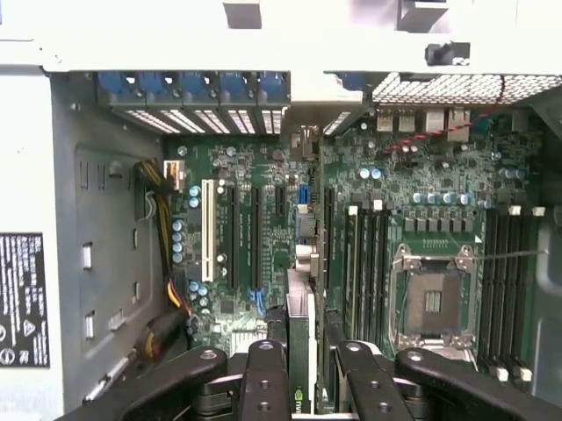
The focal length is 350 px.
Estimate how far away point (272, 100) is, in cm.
18.8
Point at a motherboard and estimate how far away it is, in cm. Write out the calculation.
Pixel: (420, 223)
Opposite edges: (173, 225), (534, 242)
Size in pixels = √((534 − 173)² + (242 − 225)²) = 361 px
Physical size ≈ 31.6 cm
Depth = focal length × physical size / size in pixels = 350 × 31.6 / 361 = 30.6 cm
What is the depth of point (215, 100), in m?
0.187
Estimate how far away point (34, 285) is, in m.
0.157
